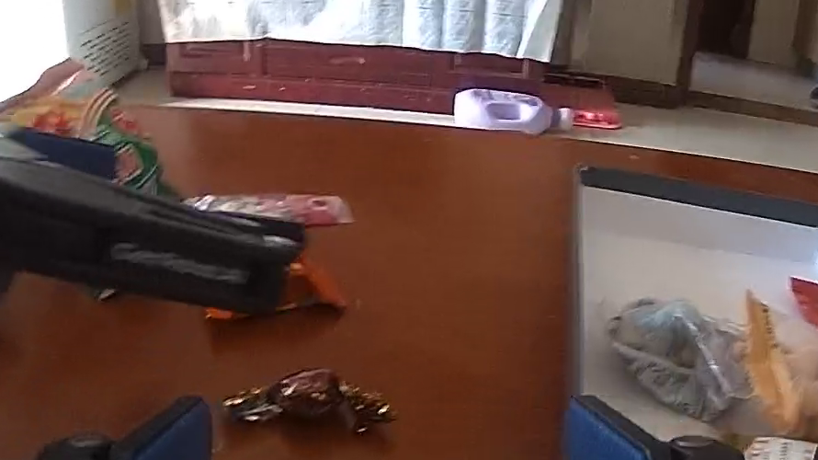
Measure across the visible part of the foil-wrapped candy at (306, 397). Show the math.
Physical size: about 5.9 cm
Opposite edges: (248, 391), (389, 406)
Size in the image = sqrt((389 - 248)^2 + (406 - 391)^2) = 142 px
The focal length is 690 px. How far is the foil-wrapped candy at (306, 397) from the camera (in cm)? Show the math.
Depth = focal length * physical size / size in the image = 690 * 5.9 / 142 = 28.7 cm
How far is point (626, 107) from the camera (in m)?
2.191
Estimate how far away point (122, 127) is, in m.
0.360
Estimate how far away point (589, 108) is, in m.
1.984
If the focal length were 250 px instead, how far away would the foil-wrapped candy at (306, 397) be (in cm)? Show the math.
Depth = focal length * physical size / size in the image = 250 * 5.9 / 142 = 10.4 cm
